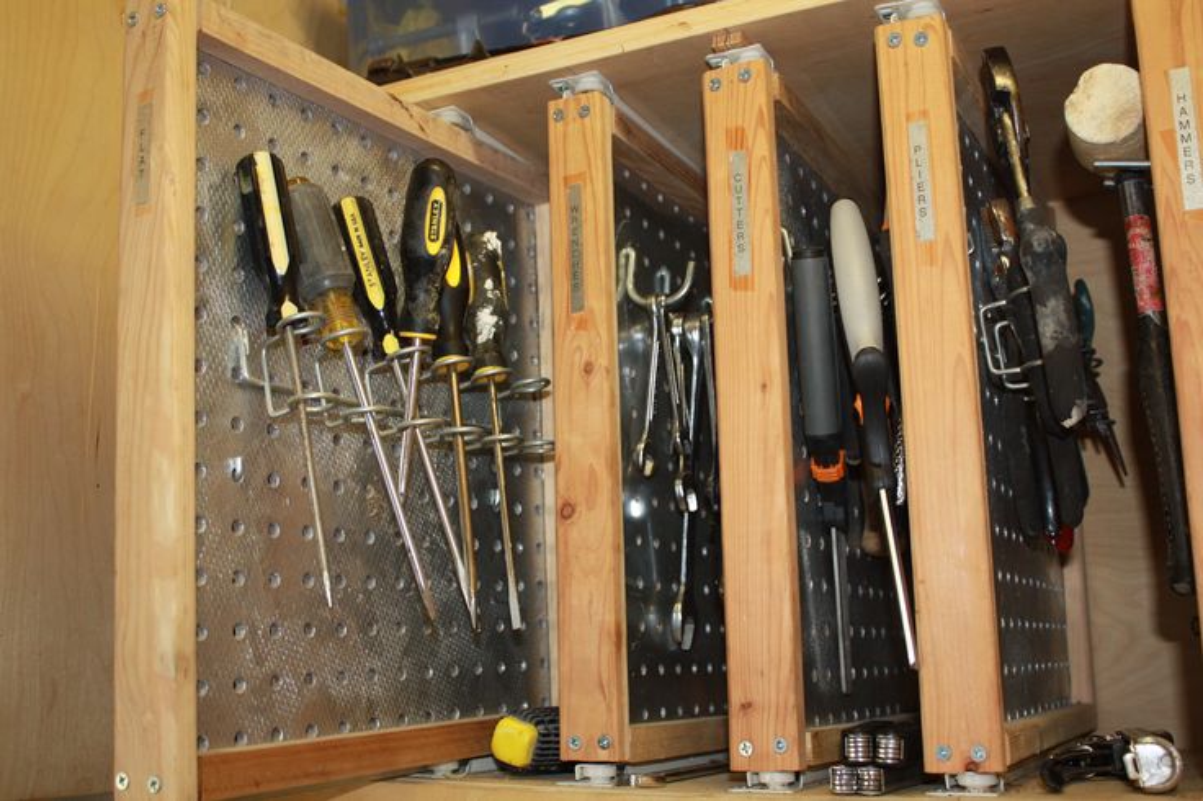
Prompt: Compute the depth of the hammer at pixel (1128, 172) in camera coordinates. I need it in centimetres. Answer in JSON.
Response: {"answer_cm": 63.1}

